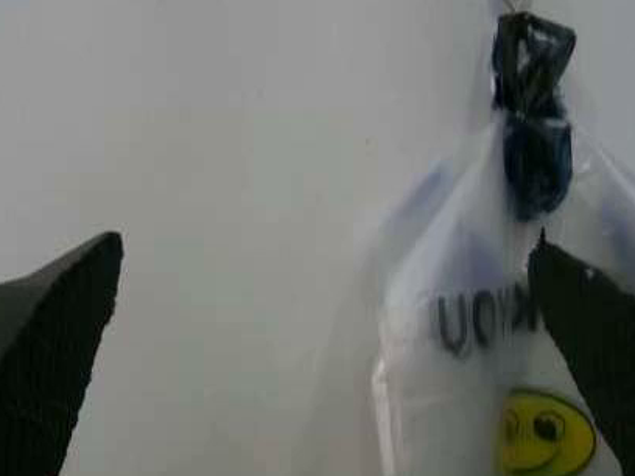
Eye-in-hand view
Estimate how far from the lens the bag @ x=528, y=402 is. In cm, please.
44.3

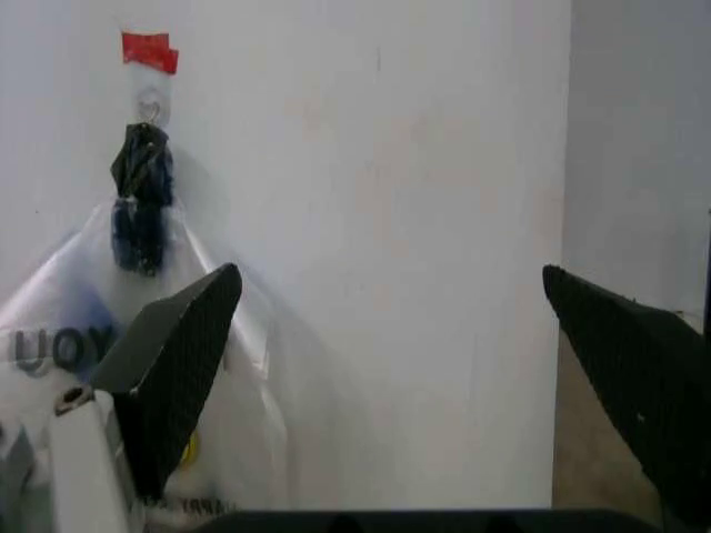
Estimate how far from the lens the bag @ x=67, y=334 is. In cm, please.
36.3

